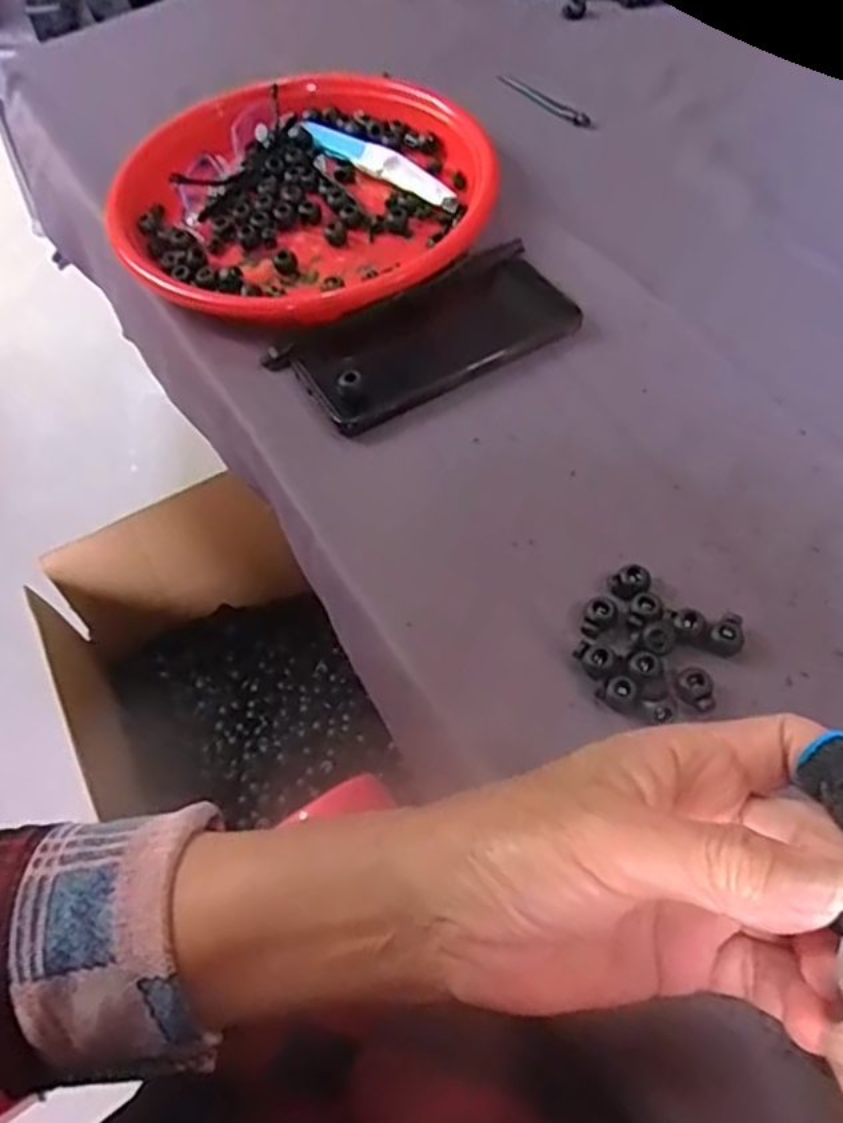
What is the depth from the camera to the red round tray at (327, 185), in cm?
56.1
